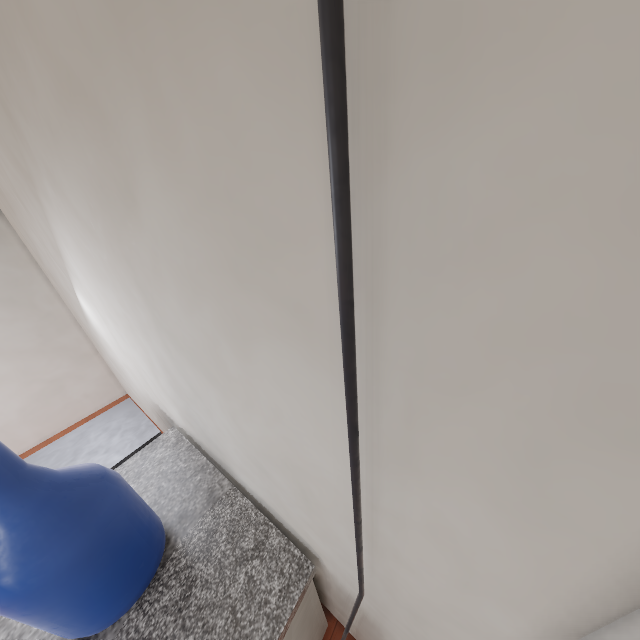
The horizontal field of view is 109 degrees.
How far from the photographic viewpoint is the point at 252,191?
11.72 inches

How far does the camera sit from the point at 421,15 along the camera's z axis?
14.9cm

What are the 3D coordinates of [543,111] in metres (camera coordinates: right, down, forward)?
(0.136, -0.127, 0.138)

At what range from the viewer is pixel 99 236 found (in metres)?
0.770

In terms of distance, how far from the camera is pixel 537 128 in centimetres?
14.2

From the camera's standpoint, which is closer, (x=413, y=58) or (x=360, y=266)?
(x=413, y=58)

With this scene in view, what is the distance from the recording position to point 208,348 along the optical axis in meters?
0.641

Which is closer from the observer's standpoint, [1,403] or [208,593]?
[208,593]

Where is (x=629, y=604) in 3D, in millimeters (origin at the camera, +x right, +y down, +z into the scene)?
(336, 309, 247)

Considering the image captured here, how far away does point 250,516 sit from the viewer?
1.127m

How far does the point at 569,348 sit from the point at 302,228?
0.901 feet

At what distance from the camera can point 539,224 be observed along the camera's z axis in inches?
6.31

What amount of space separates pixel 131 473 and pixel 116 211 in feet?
5.150

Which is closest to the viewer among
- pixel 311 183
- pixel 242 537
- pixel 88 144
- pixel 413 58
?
pixel 413 58

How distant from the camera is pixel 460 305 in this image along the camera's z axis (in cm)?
21.3

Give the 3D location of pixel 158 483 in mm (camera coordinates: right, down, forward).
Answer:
(-929, 941, 1311)

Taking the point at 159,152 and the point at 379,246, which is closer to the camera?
the point at 379,246

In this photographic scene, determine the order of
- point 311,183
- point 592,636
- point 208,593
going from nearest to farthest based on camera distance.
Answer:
point 311,183
point 592,636
point 208,593

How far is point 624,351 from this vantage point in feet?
0.537

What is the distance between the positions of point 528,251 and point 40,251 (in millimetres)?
3085

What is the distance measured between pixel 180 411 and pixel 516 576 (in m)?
1.556

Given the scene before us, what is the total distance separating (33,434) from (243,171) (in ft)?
14.647

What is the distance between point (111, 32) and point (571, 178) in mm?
575
